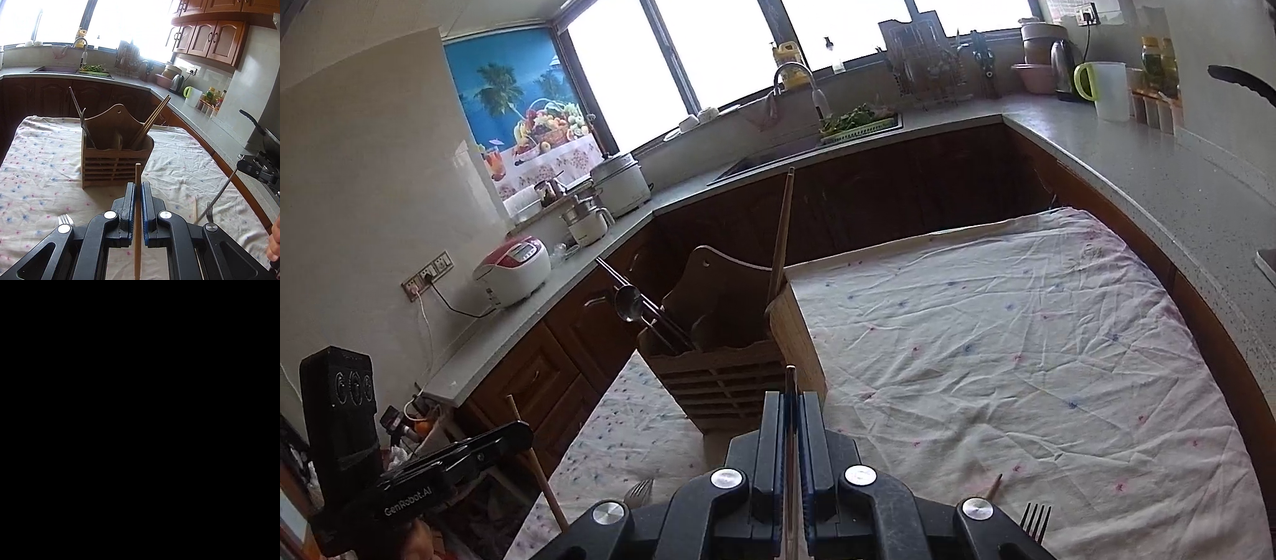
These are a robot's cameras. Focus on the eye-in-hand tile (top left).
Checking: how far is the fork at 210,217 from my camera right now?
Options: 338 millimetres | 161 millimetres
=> 338 millimetres
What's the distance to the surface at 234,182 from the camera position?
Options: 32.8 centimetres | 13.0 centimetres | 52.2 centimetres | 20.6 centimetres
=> 52.2 centimetres
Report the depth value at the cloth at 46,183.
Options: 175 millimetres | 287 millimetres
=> 287 millimetres
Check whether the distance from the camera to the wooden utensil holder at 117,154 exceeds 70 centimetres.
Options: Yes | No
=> No
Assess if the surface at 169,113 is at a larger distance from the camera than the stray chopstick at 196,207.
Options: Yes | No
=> Yes
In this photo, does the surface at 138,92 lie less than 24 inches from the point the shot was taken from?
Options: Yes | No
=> No
